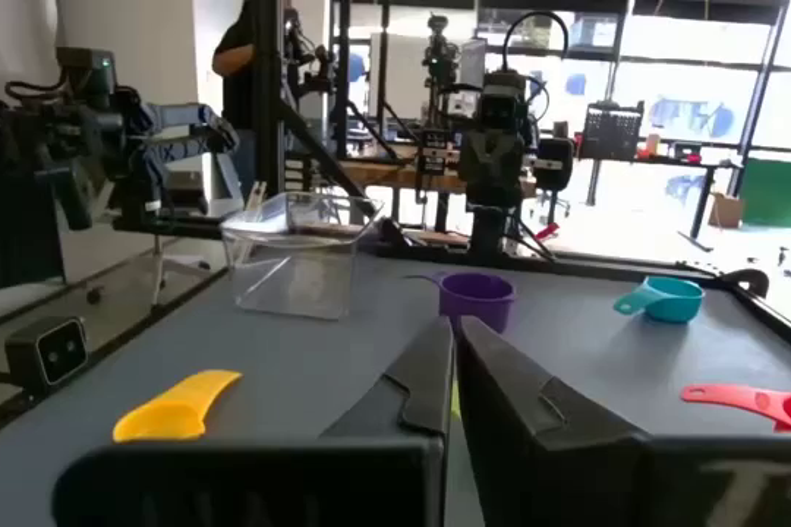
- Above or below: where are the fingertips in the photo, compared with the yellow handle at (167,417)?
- Above.
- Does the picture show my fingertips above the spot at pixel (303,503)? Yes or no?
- Yes.
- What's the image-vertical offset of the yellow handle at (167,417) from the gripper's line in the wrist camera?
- 6.3 inches down.
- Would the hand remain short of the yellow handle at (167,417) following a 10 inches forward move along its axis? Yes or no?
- No.
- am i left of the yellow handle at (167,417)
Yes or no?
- No.
